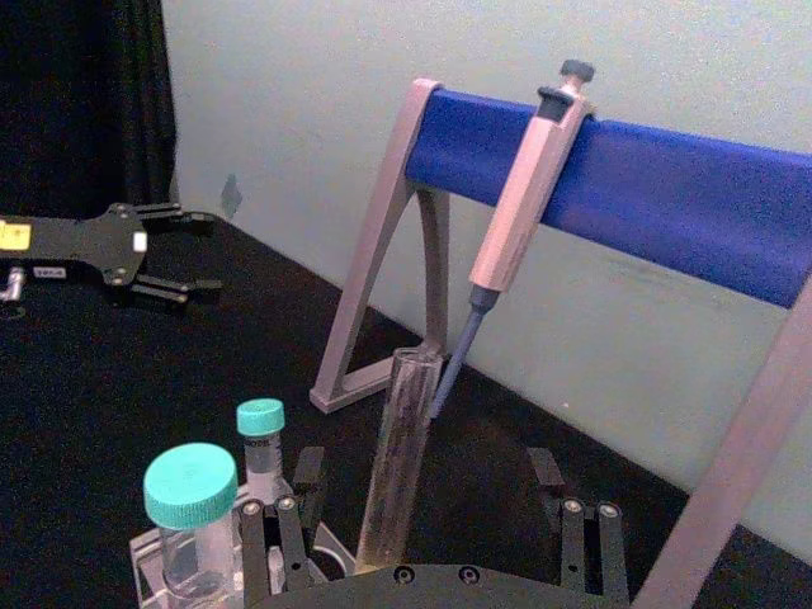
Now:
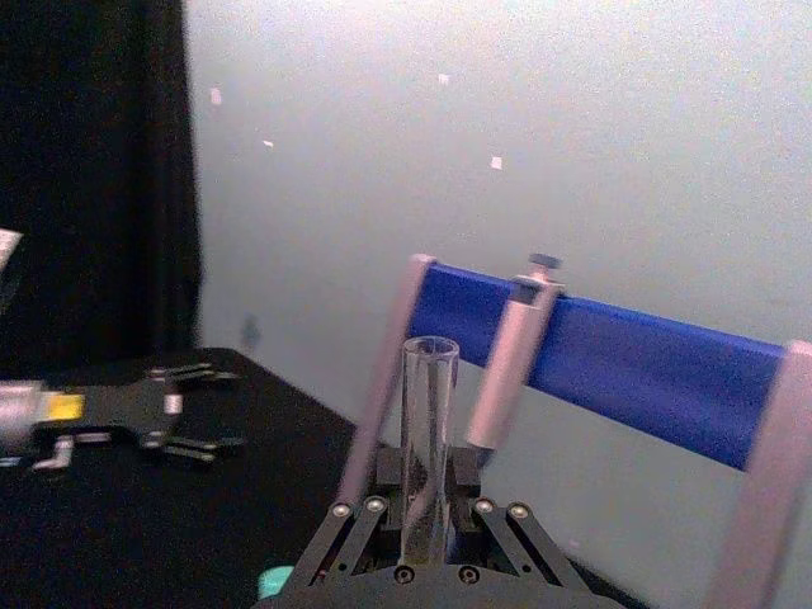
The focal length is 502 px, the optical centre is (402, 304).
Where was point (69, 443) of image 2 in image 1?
[22, 276]
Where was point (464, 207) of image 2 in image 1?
[475, 35]
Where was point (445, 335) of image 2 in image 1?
[447, 172]
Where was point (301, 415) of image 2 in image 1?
[286, 279]
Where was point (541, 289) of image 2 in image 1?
[570, 104]
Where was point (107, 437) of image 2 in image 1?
[64, 272]
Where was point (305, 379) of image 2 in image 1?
[290, 245]
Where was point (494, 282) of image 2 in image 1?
[510, 107]
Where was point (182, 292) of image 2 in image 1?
[154, 152]
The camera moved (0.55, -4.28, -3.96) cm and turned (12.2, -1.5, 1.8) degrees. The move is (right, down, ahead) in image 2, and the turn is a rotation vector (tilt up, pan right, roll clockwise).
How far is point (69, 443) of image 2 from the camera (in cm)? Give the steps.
Same point in image 1: (22, 276)
Lens distortion: small
With the camera's turn undone = (22, 276) rotated by (-12.2, 1.5, -1.8) degrees = (38, 395)
Disparity in y = 395 − 443 = -48 px
Pixels from centre = 395 − 304 = 91 px
Depth = (focal length × move down − pixels from centre × move ahead) / disparity = (502 × (-4.28) − 91 × (-3.96)) / (-48) = (-2148.56 − (-360.36)) / (-48) = -1788.2 / (-48) = 37.3 cm
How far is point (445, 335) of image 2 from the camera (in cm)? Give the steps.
Same point in image 1: (447, 172)
Lens distortion: small
With the camera's turn undone = (447, 172) rotated by (-12.2, 1.5, -1.8) degrees = (456, 280)
Disparity in y = 280 − 335 = -55 px
Pixels from centre = 280 − 304 = -24 px
Depth = (focal length × move down − pixels from centre × move ahead) / disparity = (502 × (-4.28) − (-24) × (-3.96)) / (-55) = (-2148.56 − 95.04) / (-55) = -2243.6 / (-55) = 40.8 cm
